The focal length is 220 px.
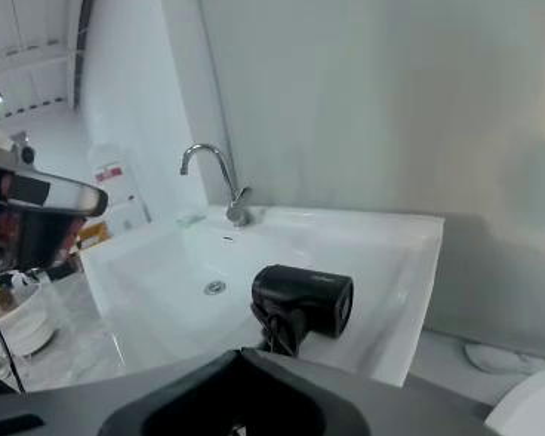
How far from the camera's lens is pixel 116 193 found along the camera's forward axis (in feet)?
4.490

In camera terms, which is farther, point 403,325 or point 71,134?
point 71,134

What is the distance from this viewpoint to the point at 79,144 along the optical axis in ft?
8.830

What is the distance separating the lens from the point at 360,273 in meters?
0.377

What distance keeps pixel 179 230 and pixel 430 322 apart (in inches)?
34.84

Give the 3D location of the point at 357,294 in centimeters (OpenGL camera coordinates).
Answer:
(13.6, -11.8, -33.3)

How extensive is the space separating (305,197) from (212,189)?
1.223 feet

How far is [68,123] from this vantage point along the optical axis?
100.49 inches

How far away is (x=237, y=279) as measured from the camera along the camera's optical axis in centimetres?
61.5

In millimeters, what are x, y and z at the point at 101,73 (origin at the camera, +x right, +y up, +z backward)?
(-1339, 1212, -1347)

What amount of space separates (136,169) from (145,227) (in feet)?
2.464

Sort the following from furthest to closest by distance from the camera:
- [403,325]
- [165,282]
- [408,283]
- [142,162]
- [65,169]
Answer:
[65,169] → [142,162] → [165,282] → [408,283] → [403,325]

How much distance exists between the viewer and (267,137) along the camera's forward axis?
734 millimetres

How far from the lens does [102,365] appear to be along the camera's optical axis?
3.352 feet

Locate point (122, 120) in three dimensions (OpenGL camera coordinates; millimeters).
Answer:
(-1011, 691, -1282)

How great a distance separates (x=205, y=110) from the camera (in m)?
0.801

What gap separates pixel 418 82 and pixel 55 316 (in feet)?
9.503

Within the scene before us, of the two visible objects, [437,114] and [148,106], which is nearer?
[437,114]

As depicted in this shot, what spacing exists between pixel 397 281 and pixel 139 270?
2.489 ft

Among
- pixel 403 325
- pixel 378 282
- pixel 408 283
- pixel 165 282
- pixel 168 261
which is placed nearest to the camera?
pixel 403 325

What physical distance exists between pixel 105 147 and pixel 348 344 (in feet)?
5.881

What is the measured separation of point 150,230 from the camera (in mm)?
815

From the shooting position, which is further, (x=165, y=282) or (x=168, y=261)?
(x=168, y=261)
